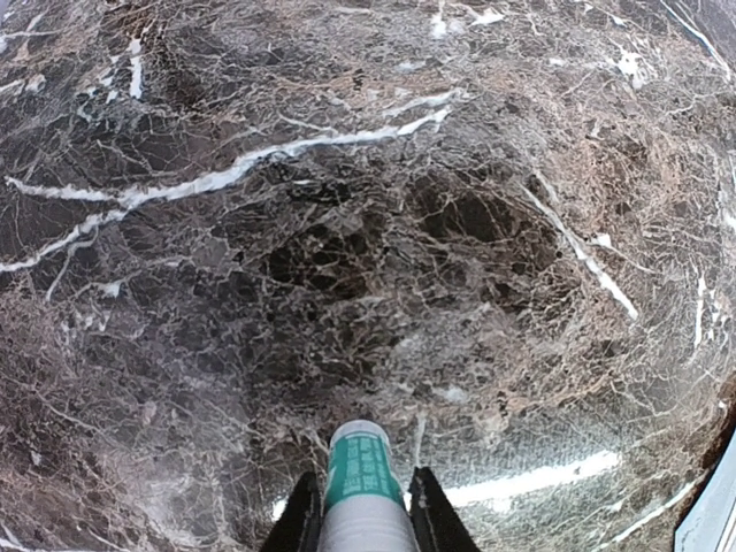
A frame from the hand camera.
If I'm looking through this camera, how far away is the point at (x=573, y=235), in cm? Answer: 15.8cm.
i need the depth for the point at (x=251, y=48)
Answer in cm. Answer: 15.6cm.
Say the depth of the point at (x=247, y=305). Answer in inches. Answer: 5.9in.
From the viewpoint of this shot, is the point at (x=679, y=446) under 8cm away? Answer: No.
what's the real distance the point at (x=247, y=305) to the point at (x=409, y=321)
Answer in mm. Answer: 64mm.
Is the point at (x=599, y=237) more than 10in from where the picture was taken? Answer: No.
